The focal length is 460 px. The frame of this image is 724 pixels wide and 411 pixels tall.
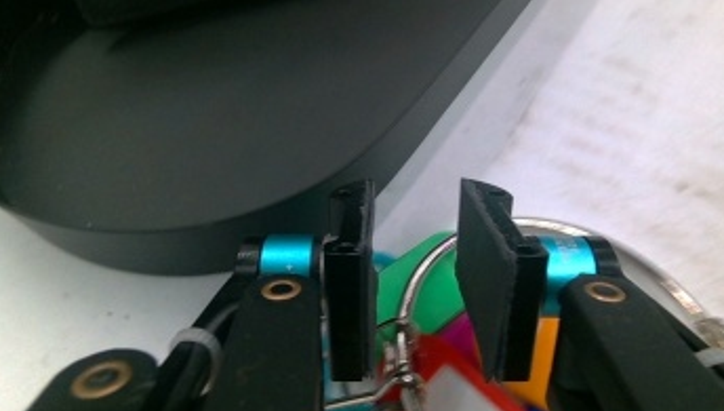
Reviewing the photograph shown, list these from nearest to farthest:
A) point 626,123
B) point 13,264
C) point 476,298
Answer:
1. point 476,298
2. point 13,264
3. point 626,123

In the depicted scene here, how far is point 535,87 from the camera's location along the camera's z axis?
0.166 meters

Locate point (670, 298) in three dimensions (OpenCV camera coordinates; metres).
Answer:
(0.087, 0.026, 0.125)

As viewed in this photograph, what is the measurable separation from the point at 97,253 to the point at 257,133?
0.199ft

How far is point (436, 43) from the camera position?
0.578 ft

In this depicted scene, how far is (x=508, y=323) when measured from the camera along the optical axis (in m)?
0.075

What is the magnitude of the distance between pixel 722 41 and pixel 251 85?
0.610 ft

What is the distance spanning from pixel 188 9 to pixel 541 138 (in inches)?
5.60

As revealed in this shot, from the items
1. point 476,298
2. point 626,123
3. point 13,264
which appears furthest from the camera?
point 626,123

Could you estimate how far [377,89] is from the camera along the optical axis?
0.542ft

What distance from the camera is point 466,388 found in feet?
0.345

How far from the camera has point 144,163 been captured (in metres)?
0.150

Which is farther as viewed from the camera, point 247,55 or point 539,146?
point 247,55

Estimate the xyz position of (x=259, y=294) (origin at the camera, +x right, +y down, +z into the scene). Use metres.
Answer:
(-0.015, 0.013, 0.068)

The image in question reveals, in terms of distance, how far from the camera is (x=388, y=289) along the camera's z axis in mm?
122

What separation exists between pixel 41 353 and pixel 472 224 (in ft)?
0.384

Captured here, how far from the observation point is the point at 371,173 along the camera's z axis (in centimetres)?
13.0

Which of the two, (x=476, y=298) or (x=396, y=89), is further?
(x=396, y=89)

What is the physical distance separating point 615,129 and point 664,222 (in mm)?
37

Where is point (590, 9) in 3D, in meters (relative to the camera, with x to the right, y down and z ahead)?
(0.095, -0.081, 0.187)

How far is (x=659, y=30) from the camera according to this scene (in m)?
0.181

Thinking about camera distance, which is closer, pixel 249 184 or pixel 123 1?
pixel 249 184

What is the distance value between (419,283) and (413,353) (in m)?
0.019
